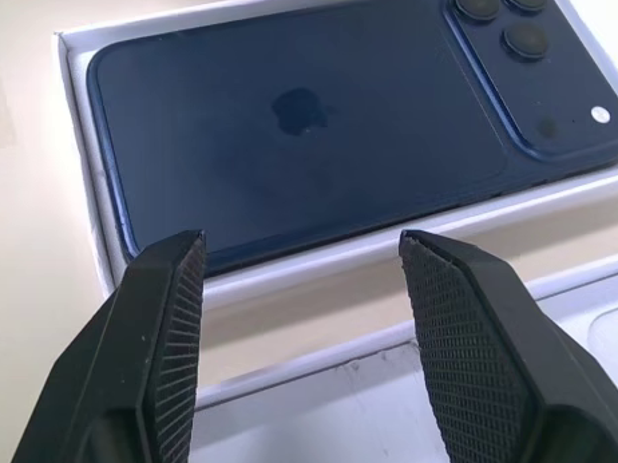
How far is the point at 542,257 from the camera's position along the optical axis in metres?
0.18

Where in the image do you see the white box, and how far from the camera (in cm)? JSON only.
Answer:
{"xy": [84, 159], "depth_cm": 14.4}

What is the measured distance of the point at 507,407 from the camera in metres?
0.07

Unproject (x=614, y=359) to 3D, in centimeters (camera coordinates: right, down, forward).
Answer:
(8.9, 3.7, 16.3)

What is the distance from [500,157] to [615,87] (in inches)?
3.12

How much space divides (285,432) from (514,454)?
8.6 cm

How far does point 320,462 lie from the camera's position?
0.458 feet

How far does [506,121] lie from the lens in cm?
16.4

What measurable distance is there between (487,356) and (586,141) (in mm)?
122

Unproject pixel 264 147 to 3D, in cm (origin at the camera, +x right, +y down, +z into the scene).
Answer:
(-1.3, -2.3, 14.5)

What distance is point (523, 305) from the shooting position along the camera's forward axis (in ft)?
0.24

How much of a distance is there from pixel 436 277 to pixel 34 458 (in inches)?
2.45

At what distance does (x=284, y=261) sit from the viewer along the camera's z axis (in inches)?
5.50

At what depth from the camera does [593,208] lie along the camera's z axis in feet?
0.61

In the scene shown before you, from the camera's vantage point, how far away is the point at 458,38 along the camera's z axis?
173mm
